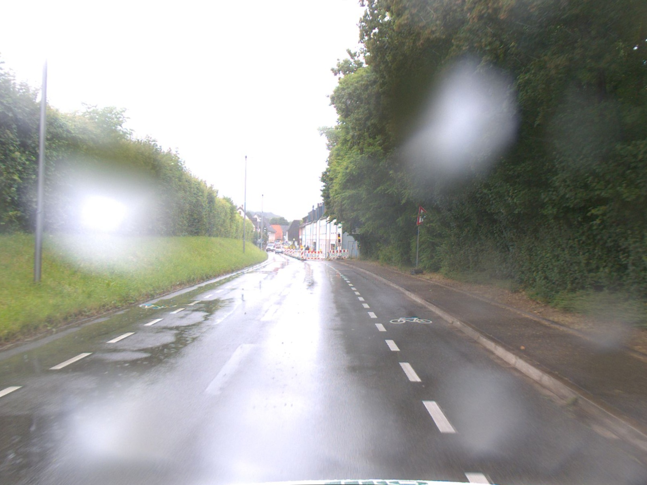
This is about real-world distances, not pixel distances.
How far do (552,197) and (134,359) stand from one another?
809 centimetres

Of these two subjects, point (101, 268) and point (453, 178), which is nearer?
point (101, 268)

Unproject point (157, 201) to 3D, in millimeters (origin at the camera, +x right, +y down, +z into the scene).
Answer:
(-8061, -1917, 32042)

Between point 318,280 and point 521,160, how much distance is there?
199 ft

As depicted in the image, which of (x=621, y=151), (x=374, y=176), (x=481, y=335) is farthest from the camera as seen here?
(x=374, y=176)

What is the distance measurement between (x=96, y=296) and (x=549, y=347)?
30.6 feet

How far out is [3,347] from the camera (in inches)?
361

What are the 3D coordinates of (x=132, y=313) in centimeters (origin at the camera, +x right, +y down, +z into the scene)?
(-452, 160, 1555)

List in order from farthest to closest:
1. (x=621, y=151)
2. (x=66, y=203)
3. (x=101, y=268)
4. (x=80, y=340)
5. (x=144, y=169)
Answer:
(x=144, y=169) → (x=66, y=203) → (x=101, y=268) → (x=80, y=340) → (x=621, y=151)

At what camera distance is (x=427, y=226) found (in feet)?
93.5

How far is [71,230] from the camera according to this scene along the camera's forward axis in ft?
70.7

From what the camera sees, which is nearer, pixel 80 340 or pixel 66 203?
pixel 80 340

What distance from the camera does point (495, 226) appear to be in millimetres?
18418

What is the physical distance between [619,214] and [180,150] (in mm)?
29634

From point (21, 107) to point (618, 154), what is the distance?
1393cm

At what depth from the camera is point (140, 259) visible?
21.6 m

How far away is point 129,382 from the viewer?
23.0ft

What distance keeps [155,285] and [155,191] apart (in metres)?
14.5

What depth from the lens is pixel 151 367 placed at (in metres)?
7.75

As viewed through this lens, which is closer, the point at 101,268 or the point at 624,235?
the point at 624,235

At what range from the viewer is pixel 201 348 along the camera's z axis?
30.1 ft

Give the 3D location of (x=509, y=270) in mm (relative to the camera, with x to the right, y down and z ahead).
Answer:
(4850, 686, 16882)

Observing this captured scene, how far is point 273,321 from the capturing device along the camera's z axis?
12.3m
